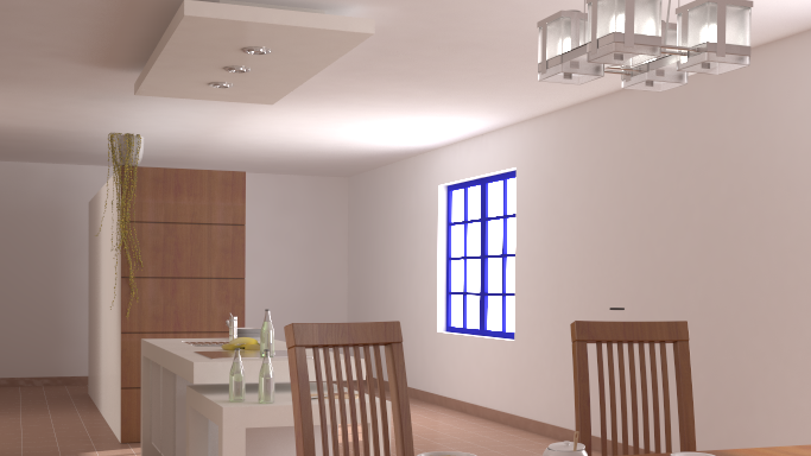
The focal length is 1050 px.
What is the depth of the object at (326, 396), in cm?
479.4
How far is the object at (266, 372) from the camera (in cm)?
451.8
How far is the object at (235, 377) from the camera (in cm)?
457.1
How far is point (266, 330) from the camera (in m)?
5.098
